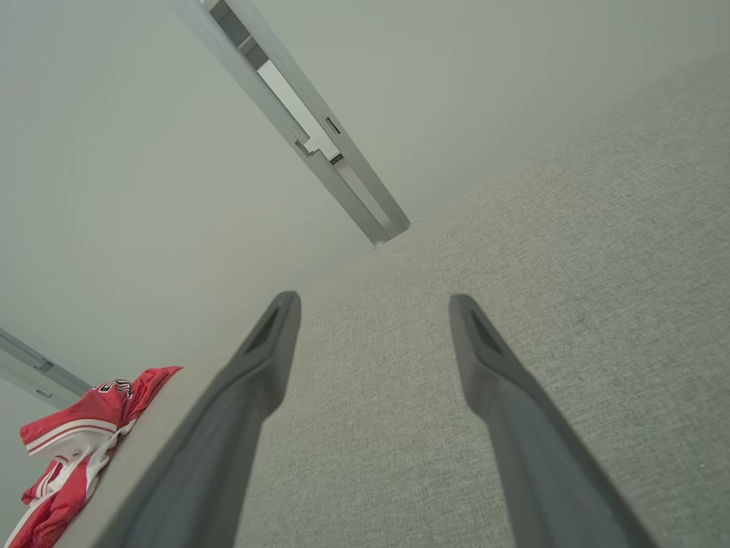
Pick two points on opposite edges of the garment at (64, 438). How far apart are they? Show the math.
Physical span ≈ 11.0 cm
Edges: (38, 420), (104, 466)
Span in the image = √((104 - 38)² + (466 - 420)²) = 80 px
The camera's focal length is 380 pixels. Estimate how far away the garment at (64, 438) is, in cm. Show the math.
Distance from the camera = focal length · physical span / span in the image = 380 · 11.0 / 80 = 52.2 cm
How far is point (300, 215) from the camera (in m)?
0.784
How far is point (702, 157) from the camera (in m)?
0.253
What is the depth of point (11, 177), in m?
0.756
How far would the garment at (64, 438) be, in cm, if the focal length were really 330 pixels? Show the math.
Distance from the camera = focal length · physical span / span in the image = 330 · 11.0 / 80 = 45.4 cm
